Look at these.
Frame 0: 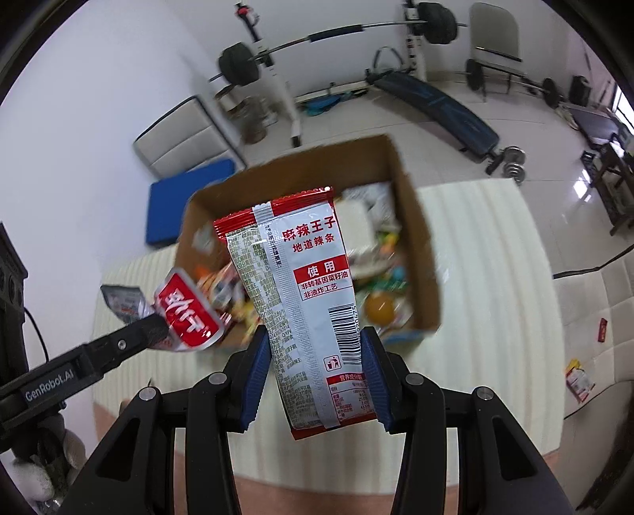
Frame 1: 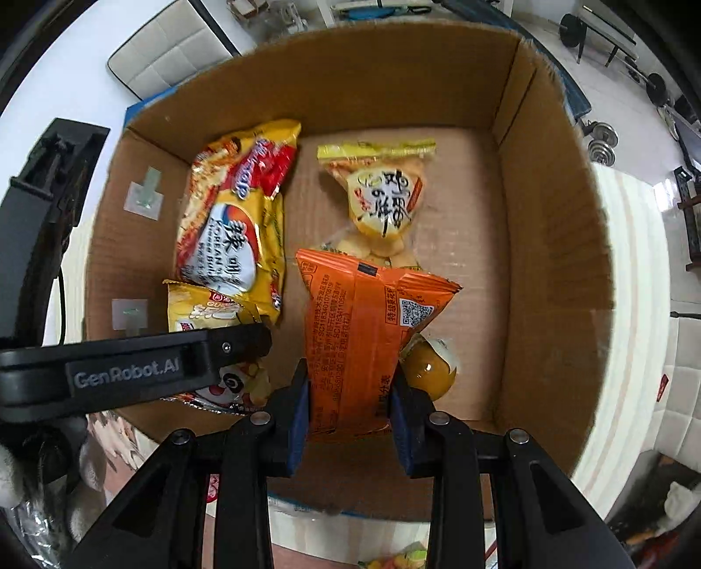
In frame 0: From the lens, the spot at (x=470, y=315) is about 0.274 meters away.
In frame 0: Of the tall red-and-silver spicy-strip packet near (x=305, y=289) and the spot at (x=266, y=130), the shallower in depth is the tall red-and-silver spicy-strip packet near (x=305, y=289).
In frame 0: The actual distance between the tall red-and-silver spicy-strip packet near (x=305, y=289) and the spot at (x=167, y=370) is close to 0.458 meters.
